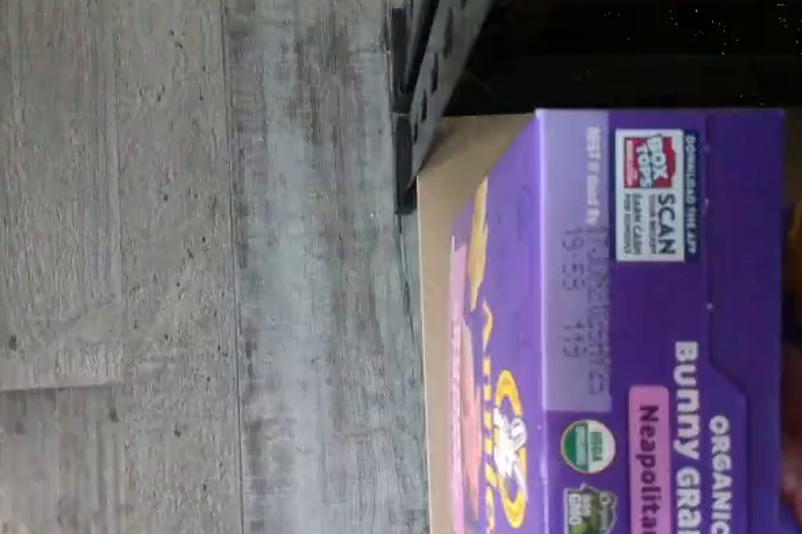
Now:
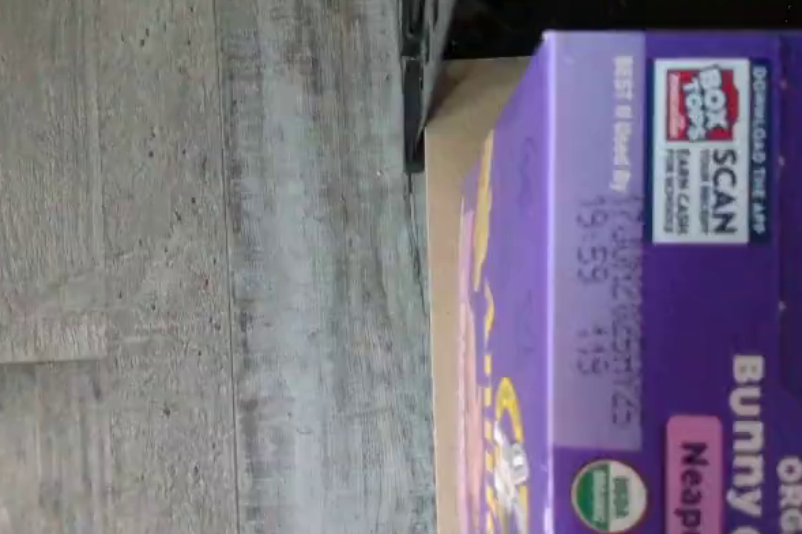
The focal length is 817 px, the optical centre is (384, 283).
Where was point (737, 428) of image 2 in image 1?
[680, 394]
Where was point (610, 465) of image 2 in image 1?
[588, 423]
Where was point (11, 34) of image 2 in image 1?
[38, 89]
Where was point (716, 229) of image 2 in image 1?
[661, 251]
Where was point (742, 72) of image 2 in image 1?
[678, 139]
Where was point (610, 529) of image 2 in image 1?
[589, 470]
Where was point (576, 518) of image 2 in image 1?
[564, 463]
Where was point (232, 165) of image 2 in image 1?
[239, 208]
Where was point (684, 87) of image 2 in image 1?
[636, 150]
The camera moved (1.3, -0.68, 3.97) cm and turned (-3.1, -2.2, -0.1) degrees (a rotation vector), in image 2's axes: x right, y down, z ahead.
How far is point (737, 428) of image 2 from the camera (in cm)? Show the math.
Same point in image 1: (680, 394)
Lens distortion: small
Corrected for the turn = (680, 394) rotated by (3.1, 2.2, 0.1) degrees = (714, 351)
Shift in y = 351 - 428 = -77 px
Pixels from centre = 351 - 283 = 68 px
Depth = (focal length · move down - pixels from centre · move ahead) / shift = (817 · (-0.68) - 68 · 3.97) / (-77) = (-555.56 - 269.96) / (-77) = -825.52 / (-77) = 10.7 cm
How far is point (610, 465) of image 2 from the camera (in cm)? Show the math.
Same point in image 1: (588, 423)
Lens distortion: small
Corrected for the turn = (588, 423) rotated by (3.1, 2.2, 0.1) degrees = (620, 379)
Shift in y = 379 - 465 = -86 px
Pixels from centre = 379 - 283 = 96 px
Depth = (focal length · move down - pixels from centre · move ahead) / shift = (817 · (-0.68) - 96 · 3.97) / (-86) = (-555.56 - 381.12) / (-86) = -936.68 / (-86) = 10.9 cm
